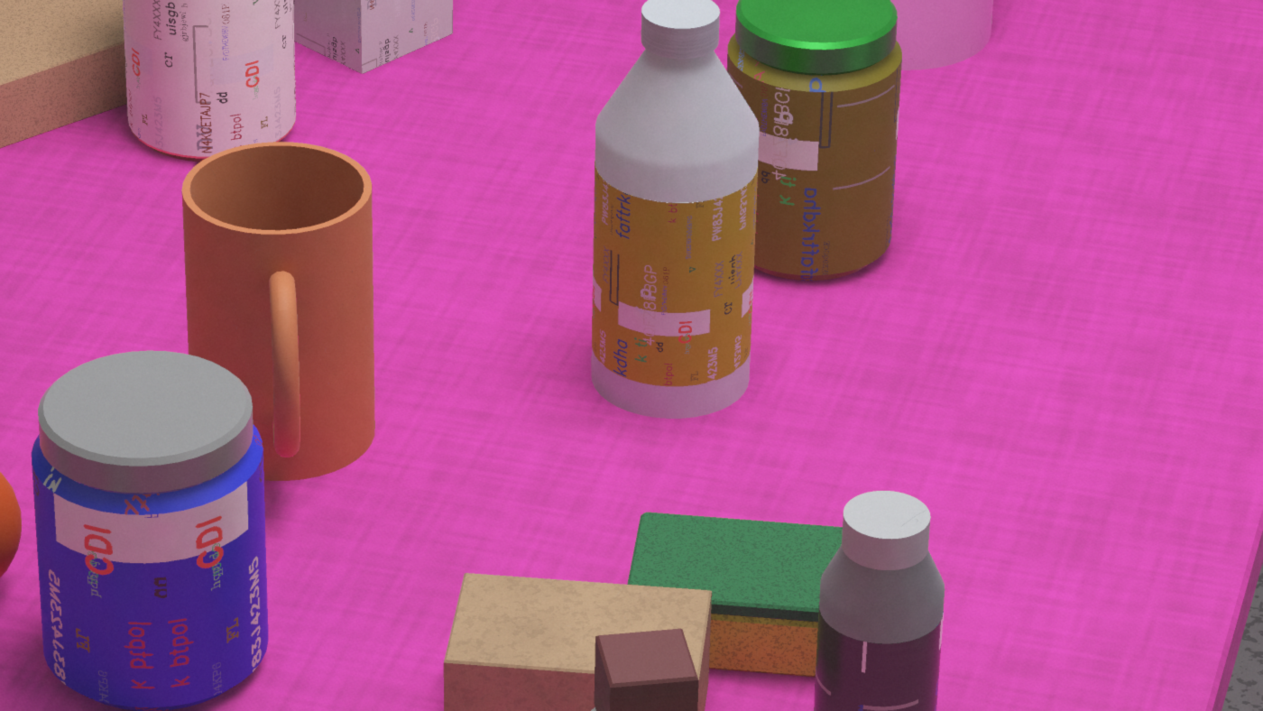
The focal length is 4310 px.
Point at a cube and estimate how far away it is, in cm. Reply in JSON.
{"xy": [645, 672], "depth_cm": 130.5}
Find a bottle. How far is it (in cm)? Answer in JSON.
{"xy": [674, 224], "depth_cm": 166.6}
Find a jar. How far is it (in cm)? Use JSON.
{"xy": [820, 130], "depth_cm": 176.3}
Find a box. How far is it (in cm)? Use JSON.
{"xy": [553, 639], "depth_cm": 150.8}
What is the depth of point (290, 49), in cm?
188.4
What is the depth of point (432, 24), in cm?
197.9
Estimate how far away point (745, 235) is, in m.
1.687
